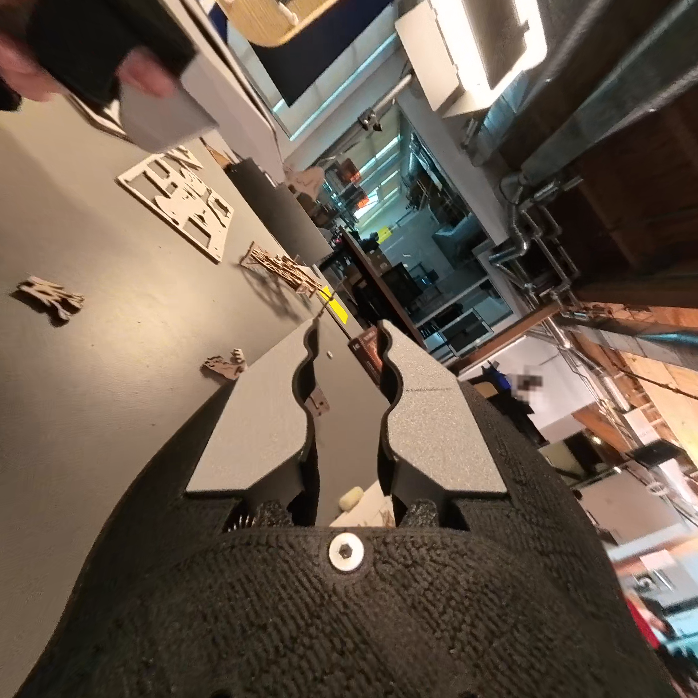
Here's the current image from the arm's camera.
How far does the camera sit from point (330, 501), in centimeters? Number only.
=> 20.6
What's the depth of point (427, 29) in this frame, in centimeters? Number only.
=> 61.0
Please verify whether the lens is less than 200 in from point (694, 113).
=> yes
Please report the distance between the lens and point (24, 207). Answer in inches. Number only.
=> 5.6
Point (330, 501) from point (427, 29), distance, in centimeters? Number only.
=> 88.9
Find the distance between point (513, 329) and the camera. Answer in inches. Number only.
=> 190.6
